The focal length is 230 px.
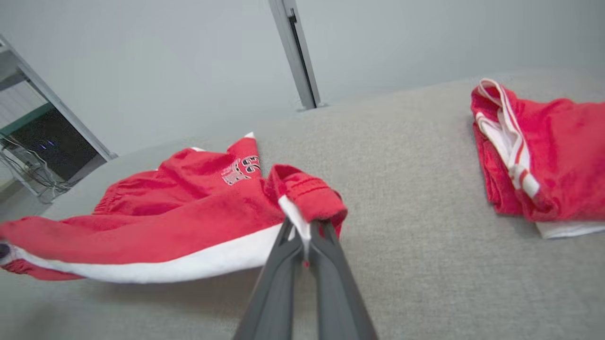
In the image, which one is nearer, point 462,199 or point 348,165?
point 462,199

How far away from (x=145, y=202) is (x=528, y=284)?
35.4 cm

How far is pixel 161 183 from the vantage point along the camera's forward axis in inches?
12.05

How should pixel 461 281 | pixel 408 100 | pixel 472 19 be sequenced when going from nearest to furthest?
pixel 461 281 < pixel 408 100 < pixel 472 19

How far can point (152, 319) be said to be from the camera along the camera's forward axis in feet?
0.688

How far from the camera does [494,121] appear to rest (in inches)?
8.76

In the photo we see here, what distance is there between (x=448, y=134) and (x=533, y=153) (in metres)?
0.085

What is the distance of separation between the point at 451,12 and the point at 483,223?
606 mm

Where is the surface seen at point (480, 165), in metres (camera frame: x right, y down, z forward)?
(0.169, -0.004, 0.217)

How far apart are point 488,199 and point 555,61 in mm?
710

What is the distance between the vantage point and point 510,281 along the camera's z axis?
146 mm

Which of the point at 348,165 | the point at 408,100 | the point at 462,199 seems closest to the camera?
the point at 462,199

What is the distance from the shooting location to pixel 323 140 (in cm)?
32.8

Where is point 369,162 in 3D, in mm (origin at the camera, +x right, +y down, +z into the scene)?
(77, -8, 264)

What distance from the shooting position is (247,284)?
20.2cm

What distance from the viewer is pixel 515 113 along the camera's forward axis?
0.216 metres

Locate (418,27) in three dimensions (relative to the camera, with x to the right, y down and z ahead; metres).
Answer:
(0.298, -0.360, 0.586)

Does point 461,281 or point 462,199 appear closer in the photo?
point 461,281

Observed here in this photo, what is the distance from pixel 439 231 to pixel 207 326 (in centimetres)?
20.2

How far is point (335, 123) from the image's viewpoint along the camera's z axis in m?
0.359

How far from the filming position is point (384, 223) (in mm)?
201

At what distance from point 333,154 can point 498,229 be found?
17.6 cm

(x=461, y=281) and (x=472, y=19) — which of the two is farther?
(x=472, y=19)
